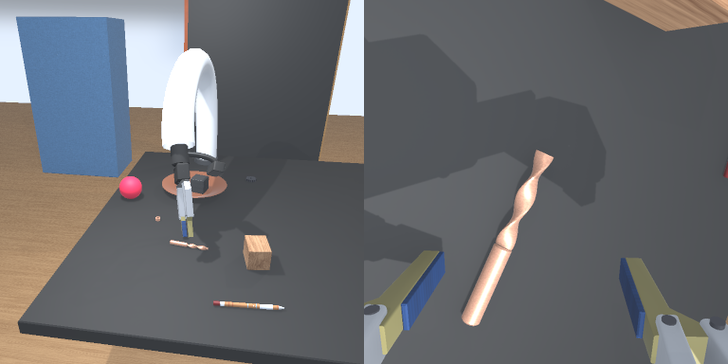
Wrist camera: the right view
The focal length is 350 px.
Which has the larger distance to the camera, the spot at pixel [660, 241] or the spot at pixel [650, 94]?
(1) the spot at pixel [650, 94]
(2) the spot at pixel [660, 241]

2

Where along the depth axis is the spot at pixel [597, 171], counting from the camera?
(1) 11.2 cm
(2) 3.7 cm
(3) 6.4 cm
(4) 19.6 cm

4

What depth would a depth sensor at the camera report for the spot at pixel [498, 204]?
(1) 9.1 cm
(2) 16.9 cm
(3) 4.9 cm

2

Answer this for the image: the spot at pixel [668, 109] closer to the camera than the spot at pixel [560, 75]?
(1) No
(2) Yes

1

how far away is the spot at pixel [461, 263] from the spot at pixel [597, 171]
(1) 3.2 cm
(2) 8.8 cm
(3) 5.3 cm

2

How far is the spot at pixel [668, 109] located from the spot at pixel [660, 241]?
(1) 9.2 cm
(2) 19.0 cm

1

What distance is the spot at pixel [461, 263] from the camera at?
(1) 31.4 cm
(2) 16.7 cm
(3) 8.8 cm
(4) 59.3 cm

2

